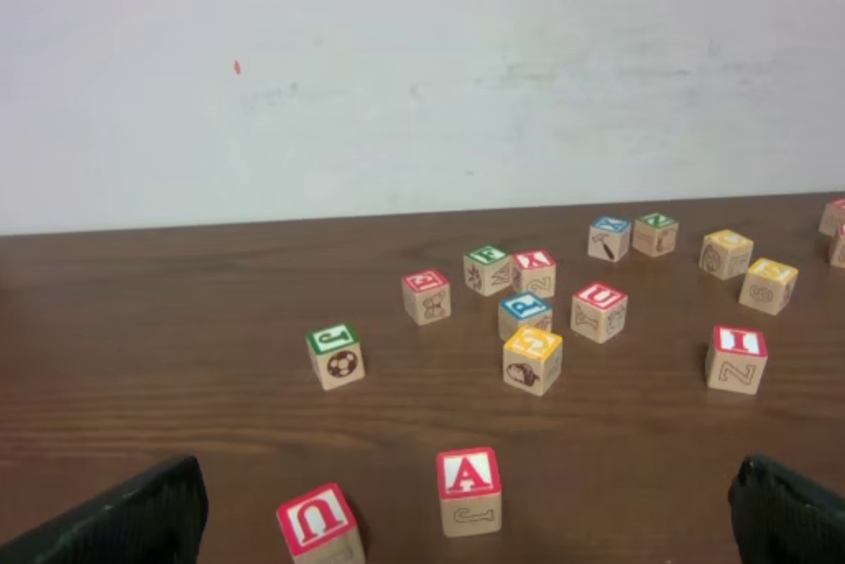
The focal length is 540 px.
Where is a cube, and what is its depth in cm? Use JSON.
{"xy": [470, 482], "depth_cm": 26.0}
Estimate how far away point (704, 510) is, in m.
0.275
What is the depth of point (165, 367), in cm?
39.7
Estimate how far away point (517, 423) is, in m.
0.333
